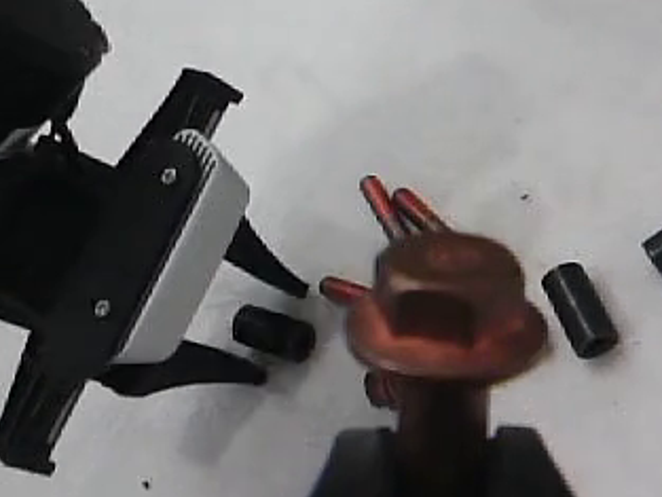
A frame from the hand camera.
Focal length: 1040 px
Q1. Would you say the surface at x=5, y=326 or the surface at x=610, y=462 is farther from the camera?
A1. surface at x=5, y=326

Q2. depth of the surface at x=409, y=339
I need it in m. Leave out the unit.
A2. 0.095

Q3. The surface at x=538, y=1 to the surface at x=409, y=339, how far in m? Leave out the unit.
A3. 0.414

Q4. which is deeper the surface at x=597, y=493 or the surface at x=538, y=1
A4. surface at x=538, y=1

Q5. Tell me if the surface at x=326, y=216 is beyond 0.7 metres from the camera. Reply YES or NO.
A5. NO

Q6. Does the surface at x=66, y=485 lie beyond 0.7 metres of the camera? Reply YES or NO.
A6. NO

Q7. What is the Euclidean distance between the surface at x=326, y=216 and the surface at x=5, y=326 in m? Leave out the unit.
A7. 0.184

